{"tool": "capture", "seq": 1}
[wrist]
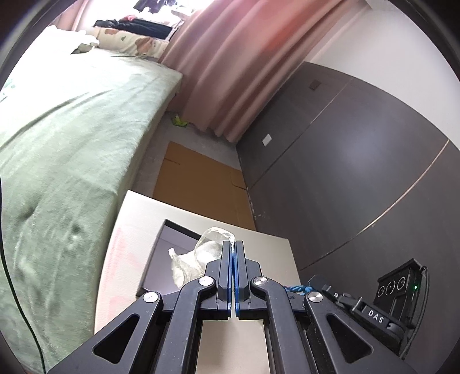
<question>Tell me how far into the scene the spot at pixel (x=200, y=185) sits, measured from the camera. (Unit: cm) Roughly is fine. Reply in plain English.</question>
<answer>The distance between the camera and the spot at pixel (x=200, y=185) comes out to 111 cm.</answer>
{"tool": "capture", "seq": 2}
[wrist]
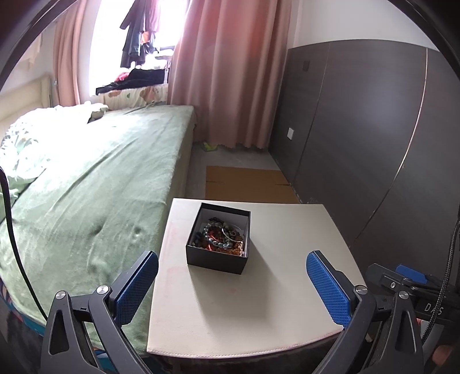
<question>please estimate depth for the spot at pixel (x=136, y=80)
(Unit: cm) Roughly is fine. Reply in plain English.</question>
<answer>The depth of the spot at pixel (x=136, y=80) is 128 cm.</answer>
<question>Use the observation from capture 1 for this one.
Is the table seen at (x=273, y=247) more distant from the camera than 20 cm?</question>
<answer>Yep.</answer>
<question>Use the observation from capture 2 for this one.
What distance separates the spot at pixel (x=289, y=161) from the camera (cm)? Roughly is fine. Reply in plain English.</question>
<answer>The depth of the spot at pixel (x=289, y=161) is 138 cm.</answer>
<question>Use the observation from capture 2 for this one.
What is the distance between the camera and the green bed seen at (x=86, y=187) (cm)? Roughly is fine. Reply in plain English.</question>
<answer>The estimated depth of the green bed seen at (x=86, y=187) from the camera is 42 cm.</answer>
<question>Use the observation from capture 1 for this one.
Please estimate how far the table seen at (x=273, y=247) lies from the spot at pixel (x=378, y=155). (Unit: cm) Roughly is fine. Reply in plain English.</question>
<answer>The distance separating the table seen at (x=273, y=247) and the spot at pixel (x=378, y=155) is roughly 64 cm.</answer>
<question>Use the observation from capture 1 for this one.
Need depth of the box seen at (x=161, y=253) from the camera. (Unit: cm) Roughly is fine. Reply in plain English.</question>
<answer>The distance between the camera and the box seen at (x=161, y=253) comes out to 23 cm.</answer>
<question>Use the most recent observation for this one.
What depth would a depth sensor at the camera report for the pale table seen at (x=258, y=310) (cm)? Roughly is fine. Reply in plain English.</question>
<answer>The camera sees the pale table seen at (x=258, y=310) at a depth of 25 cm.</answer>
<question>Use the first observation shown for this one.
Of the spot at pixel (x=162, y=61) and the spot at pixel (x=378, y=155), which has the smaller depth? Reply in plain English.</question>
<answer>When the spot at pixel (x=162, y=61) and the spot at pixel (x=378, y=155) are compared by distance to the camera, the closer is the spot at pixel (x=378, y=155).</answer>
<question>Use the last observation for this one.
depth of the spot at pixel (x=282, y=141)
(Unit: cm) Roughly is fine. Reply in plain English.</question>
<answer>The distance between the lens and the spot at pixel (x=282, y=141) is 150 cm.</answer>
